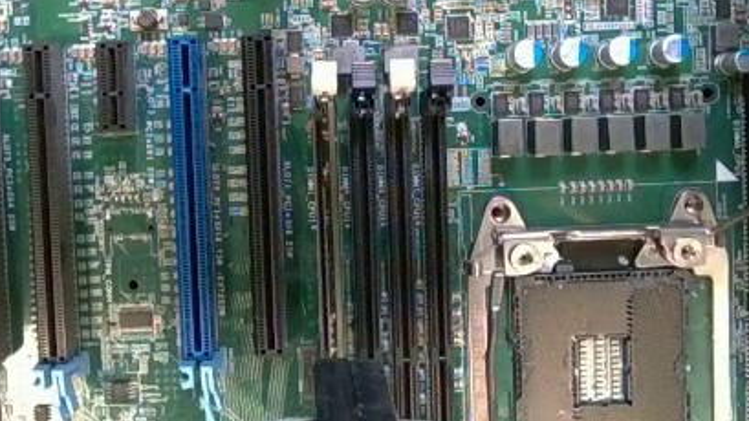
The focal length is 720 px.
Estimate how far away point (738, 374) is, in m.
0.212
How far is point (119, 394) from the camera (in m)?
0.214
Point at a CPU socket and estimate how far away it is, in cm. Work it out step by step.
Location: (605, 346)
Opposite edges: (469, 350), (728, 342)
Size in pixels = √((728 − 469)² + (350 − 342)²) = 259 px
True size ≈ 7.7 cm
Depth = focal length × true size ÷ size in pixels = 720 × 7.7 ÷ 259 = 21.4 cm
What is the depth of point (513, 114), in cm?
21.0
